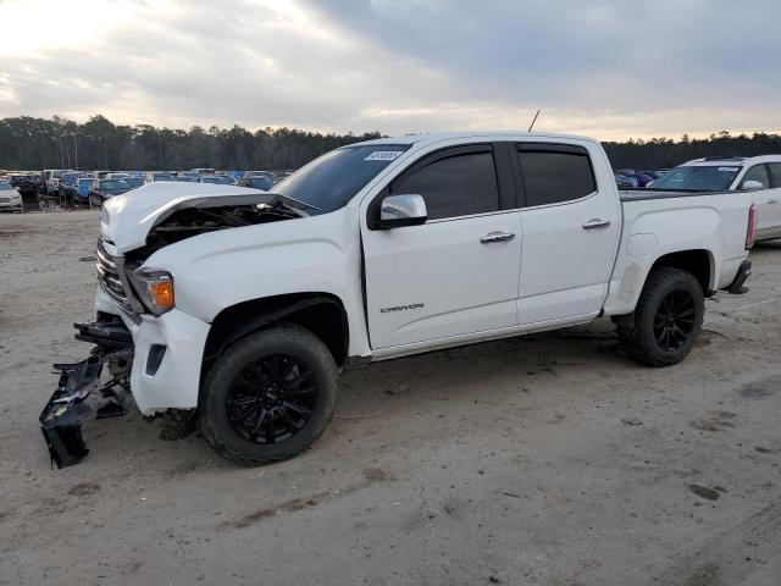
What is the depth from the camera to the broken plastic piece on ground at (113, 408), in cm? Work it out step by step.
Opposite edges: (96, 410), (126, 410)
Real span across the view ≈ 19.0 cm
Span in the image = 126 - 96 = 30 px
Focal length ≈ 630 px
Depth = focal length × real span / span in the image = 630 × 19.0 / 30 = 399.0 cm
